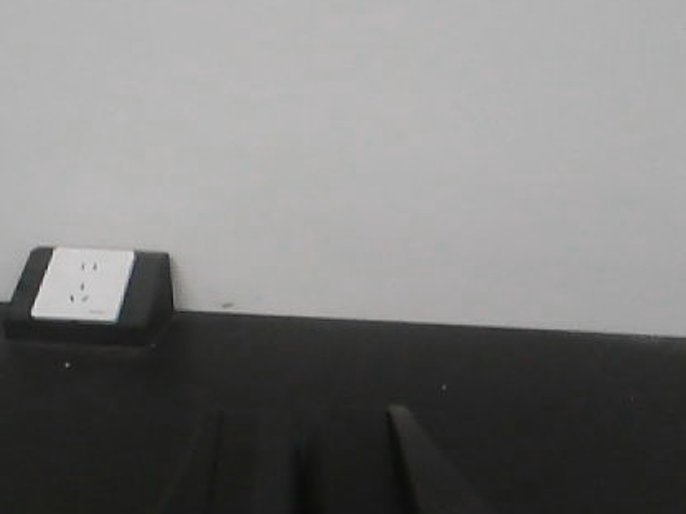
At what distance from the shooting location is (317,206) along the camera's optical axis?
0.79m

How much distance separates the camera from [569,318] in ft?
2.65

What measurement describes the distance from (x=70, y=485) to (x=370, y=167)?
0.39m

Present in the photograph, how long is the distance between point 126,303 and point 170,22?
10.55 inches

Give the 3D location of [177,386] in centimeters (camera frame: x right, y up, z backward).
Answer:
(-14.3, -11.2, -70.0)

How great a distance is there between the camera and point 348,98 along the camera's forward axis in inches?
29.52

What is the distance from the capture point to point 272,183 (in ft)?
2.58

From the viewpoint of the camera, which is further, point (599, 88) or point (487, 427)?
point (599, 88)

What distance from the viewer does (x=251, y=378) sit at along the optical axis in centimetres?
71.7

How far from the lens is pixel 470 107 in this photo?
0.74 m

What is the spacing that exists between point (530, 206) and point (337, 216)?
18.1cm

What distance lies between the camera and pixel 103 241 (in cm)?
82.5

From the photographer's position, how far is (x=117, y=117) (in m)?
0.78

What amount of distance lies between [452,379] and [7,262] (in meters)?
0.47

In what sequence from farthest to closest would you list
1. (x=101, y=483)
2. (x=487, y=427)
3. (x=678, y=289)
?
(x=678, y=289), (x=487, y=427), (x=101, y=483)

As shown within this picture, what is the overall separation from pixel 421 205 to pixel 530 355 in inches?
6.74

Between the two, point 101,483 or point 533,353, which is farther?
point 533,353

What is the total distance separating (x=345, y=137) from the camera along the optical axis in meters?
0.76

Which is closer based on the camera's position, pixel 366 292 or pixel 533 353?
pixel 533 353

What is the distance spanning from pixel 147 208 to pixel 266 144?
14.0 centimetres

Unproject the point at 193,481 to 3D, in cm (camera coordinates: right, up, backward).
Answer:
(-1.9, -2.8, -10.1)

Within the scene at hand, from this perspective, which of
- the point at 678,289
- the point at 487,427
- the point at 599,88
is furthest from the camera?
the point at 678,289

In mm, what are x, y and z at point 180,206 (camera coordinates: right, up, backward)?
(-161, 50, -803)
